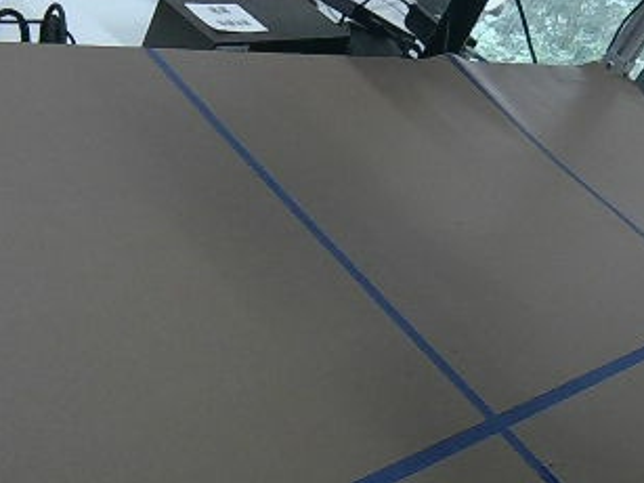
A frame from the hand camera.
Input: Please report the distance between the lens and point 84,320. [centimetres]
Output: 49.7 centimetres
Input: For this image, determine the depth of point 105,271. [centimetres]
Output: 53.4 centimetres
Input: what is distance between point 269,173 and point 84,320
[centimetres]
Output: 23.7 centimetres
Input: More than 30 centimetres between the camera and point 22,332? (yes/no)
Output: yes
